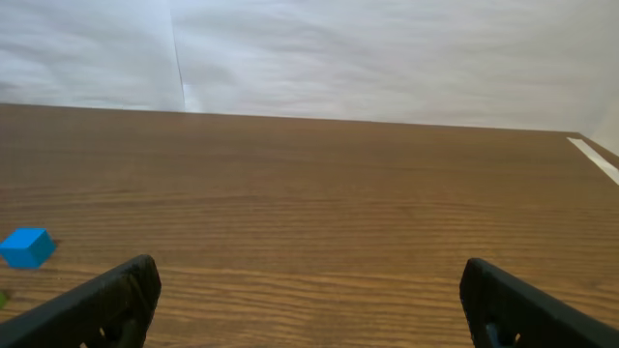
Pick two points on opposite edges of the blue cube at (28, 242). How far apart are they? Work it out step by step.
Physical size ~ 3.7 cm
Opposite edges: (28, 228), (28, 268)
Apparent size = 268 - 228 = 40 px
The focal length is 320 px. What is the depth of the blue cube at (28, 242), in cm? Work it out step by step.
Distance = focal length * physical size / apparent size = 320 * 3.7 / 40 = 29.6 cm
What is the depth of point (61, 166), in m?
0.450
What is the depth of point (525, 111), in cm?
63.9
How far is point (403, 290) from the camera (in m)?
0.302
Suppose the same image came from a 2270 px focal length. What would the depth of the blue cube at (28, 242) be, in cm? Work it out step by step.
Distance = focal length * physical size / apparent size = 2270 * 3.7 / 40 = 210.0 cm
